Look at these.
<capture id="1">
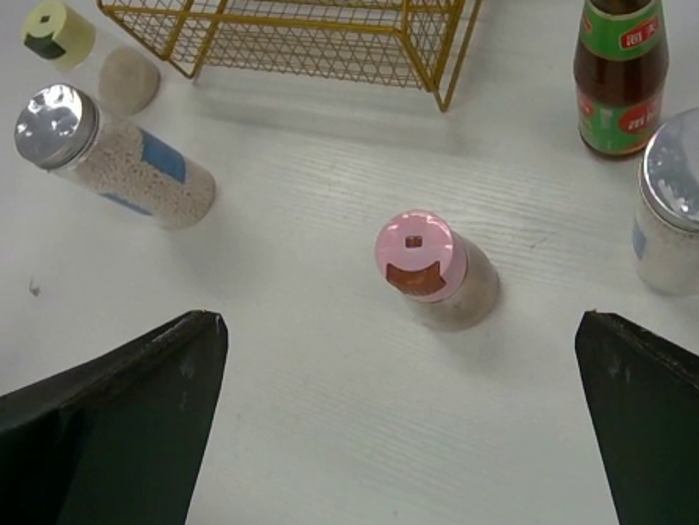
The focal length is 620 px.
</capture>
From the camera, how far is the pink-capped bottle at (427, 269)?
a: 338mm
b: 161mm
a
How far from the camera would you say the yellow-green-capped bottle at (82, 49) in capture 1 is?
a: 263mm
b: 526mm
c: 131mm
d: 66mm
b
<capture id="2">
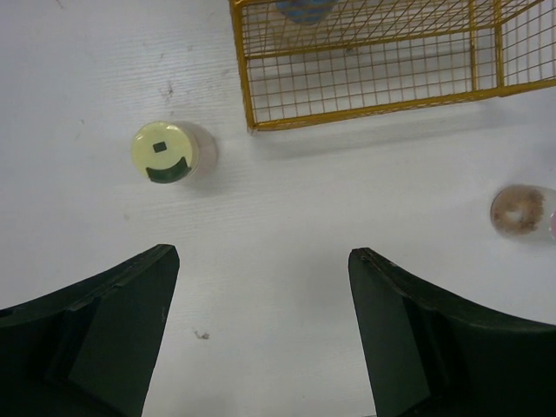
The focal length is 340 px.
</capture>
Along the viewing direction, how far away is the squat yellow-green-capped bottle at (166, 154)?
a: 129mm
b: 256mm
b
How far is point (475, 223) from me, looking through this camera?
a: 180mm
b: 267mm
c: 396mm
c
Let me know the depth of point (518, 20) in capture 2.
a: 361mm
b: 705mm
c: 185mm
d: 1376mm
a
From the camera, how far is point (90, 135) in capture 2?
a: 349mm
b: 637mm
a
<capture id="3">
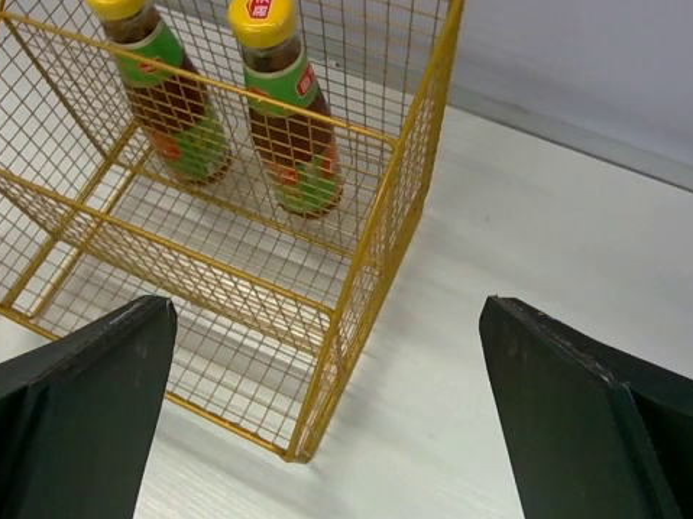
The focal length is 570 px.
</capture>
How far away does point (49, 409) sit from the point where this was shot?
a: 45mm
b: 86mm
b
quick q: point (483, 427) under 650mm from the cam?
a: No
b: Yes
b
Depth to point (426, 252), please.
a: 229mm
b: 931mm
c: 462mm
c
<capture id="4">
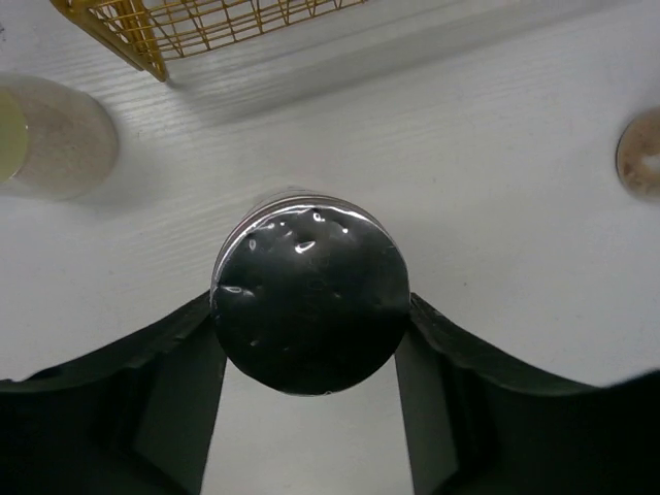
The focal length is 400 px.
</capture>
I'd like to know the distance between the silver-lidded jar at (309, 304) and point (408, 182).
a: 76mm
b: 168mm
b
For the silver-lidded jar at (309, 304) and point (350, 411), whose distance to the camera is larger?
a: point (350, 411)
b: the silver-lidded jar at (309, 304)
a
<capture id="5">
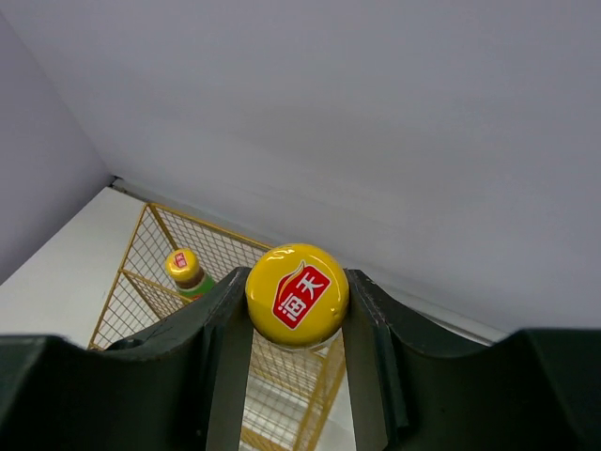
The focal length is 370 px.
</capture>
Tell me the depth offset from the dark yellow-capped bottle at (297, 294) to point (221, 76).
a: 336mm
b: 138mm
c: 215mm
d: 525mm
a
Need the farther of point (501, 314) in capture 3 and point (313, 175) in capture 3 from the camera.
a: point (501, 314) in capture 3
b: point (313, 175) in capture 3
b
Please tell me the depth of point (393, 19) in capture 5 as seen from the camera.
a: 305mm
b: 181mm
a
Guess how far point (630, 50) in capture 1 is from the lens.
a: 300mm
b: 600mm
a
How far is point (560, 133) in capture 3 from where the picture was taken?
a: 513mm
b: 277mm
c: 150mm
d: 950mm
a
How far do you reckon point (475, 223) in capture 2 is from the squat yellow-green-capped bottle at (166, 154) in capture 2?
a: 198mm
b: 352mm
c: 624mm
b
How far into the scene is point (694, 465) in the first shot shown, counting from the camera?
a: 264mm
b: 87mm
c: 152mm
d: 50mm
b
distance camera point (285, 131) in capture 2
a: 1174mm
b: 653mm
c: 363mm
c
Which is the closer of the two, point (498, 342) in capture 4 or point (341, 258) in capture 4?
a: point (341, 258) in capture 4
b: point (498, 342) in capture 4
a
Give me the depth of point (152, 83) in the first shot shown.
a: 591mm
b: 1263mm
a
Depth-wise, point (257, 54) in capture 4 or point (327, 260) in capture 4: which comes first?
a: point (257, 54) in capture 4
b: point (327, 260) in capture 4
b
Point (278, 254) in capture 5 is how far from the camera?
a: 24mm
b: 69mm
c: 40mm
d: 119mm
d
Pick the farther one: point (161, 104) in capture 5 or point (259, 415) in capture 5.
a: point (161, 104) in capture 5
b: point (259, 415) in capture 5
a
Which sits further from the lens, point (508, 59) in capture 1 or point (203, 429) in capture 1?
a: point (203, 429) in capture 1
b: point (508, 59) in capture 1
b
